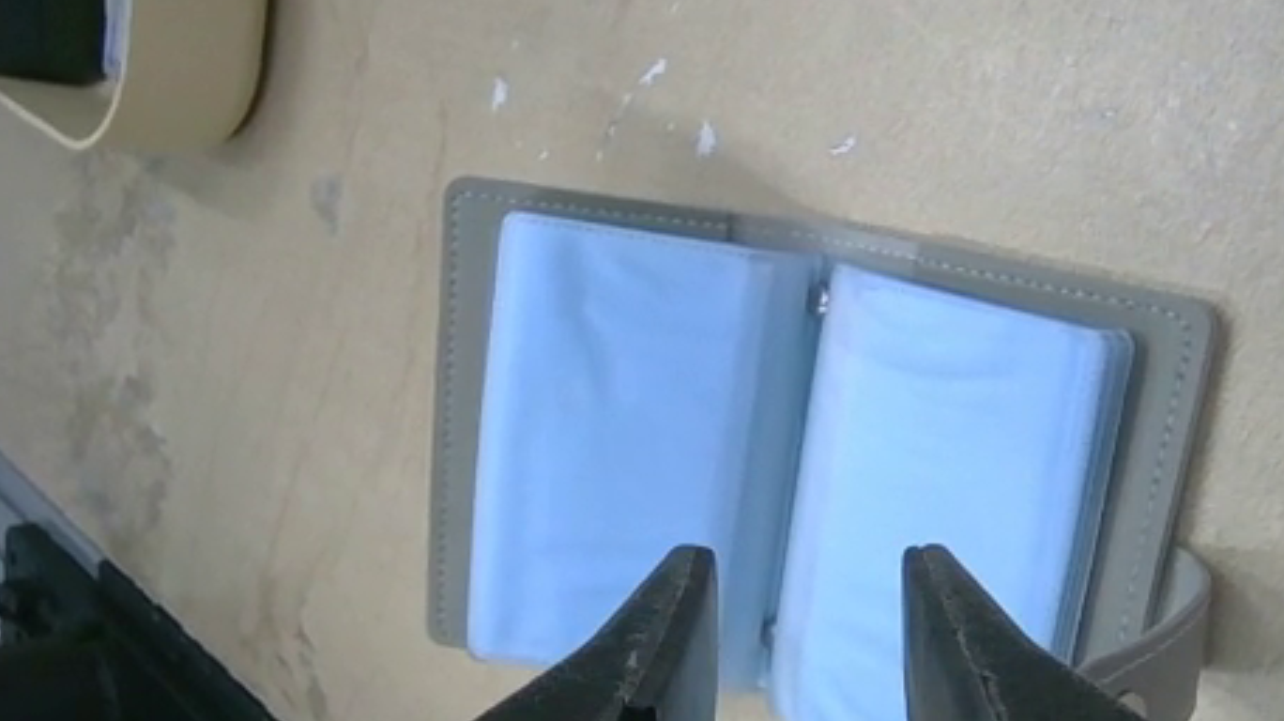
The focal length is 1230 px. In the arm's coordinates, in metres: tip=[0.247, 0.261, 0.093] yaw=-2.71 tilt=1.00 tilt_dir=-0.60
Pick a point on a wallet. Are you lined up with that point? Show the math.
Wallet: pixel (809, 395)
Where the gripper would land if it went straight down: (1072, 503)
Gap right in the image ≈ -0.058 m
Gap up in the image ≈ 0.017 m
Image right, in the arm's axes = (cos(yaw), sin(yaw)) = (cos(-2.71), sin(-2.71)) = (-0.908, -0.418)
Image up, in the arm's axes = (-sin(yaw), cos(yaw)) = (0.418, -0.908)
Move = gap right × image right + gap up × image up = -0.058 × (-0.908, -0.418) + 0.017 × (0.418, -0.908) = (0.060, 0.009) m
Goal = tip + move = (0.247, 0.261) + (0.060, 0.009) = (0.307, 0.270) m
Length of the move = √(0.060² + 0.009²) = 0.061 m
Lined up (within 0.02 m)? 0.061 ≥ 0.02, so no
